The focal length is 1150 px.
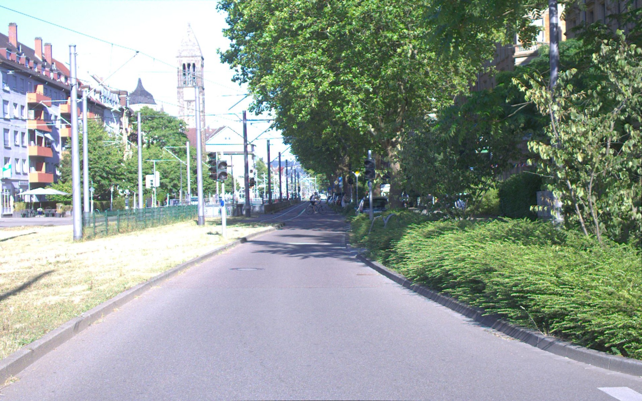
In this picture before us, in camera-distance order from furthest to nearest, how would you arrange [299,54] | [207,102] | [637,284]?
[207,102] > [299,54] > [637,284]

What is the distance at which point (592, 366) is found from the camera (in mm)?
10248

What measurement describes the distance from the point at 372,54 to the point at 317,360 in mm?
34507

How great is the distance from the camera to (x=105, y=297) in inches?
682

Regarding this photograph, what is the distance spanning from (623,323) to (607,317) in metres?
0.39

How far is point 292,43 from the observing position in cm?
4476

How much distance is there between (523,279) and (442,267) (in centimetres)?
471

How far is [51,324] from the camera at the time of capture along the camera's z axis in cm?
1363

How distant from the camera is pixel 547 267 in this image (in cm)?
1266

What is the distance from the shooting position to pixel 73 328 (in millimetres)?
13037

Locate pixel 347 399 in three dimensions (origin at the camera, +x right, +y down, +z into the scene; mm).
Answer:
(223, 1540, 8746)

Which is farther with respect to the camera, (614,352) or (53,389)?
(614,352)

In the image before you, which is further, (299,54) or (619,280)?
(299,54)

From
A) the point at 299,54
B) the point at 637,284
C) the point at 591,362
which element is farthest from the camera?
the point at 299,54

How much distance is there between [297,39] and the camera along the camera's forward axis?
4729 cm

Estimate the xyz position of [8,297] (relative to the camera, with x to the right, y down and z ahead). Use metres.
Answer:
(-5.11, 1.65, 18.83)

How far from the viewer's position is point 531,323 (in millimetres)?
12443

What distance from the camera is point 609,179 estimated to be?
42.8ft

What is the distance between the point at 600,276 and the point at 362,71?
1314 inches

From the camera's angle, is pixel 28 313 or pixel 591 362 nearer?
pixel 591 362

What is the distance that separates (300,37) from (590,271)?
3722 centimetres

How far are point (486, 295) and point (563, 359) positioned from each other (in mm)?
4347

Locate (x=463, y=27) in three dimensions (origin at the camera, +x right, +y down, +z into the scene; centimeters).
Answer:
(269, -312, 2127)
